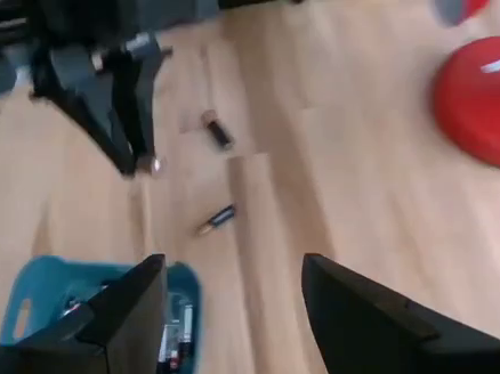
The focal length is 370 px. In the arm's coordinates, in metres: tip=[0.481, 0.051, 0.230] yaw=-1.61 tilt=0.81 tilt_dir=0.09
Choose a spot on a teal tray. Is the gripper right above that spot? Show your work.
Teal tray: at (71, 278)
Spot straight below the gripper: (253, 345)
Gap right in the image ≈ -0.164 m
Gap up in the image ≈ 0.058 m
Image right, in the arm's axes = (cos(yaw), sin(yaw)) = (cos(-1.61), sin(-1.61)) = (-0.039, -0.999)
Image up, in the arm's axes = (-sin(yaw), cos(yaw)) = (0.999, -0.039)
Move = gap right · image right + gap up · image up = -0.164 · (-0.039, -0.999) + 0.058 · (0.999, -0.039) = (0.064, 0.162) m
Goal = tip + move = (0.481, 0.051) + (0.064, 0.162) = (0.545, 0.213) m
Distance to move = √(0.064² + 0.162²) = 0.174 m
Lined up (within 0.02 m)? 0.174 ≥ 0.02, so no
